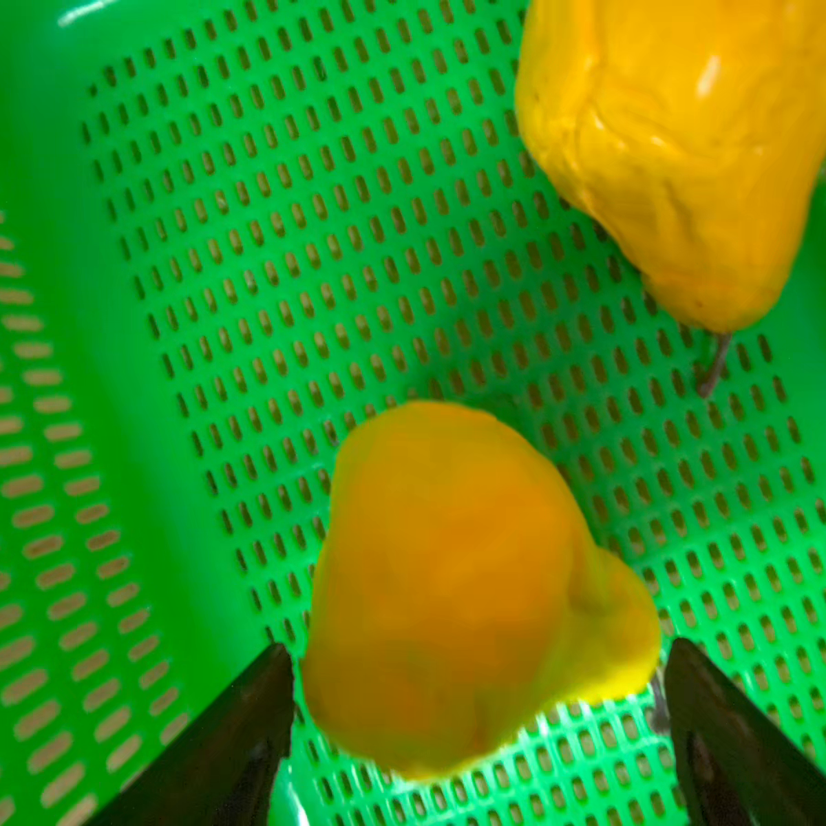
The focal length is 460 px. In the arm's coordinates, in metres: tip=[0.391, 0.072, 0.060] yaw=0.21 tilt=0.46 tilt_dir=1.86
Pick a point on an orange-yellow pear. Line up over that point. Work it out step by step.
Orange-yellow pear: pixel (685, 157)
Where the gripper would land: (484, 666)
Error right in the image: about 0.036 m
Error up in the image: about 0.093 m
Image right, in the arm's axes = (cos(yaw), sin(yaw)) = (cos(0.21), sin(0.21)) = (0.978, 0.208)
Image up, in the arm's axes = (-sin(yaw), cos(yaw)) = (-0.208, 0.978)
Move = error right * image right + error up * image up = 0.036 * (0.978, 0.208) + 0.093 * (-0.208, 0.978) = (0.016, 0.098) m
New position = tip + move = (0.391, 0.072) + (0.016, 0.098) = (0.407, 0.170) m
Length of the move = sqrt(0.016^2 + 0.098^2) = 0.099 m
Lined up before the move (within 0.02 m)? 0.099 >= 0.02, so no
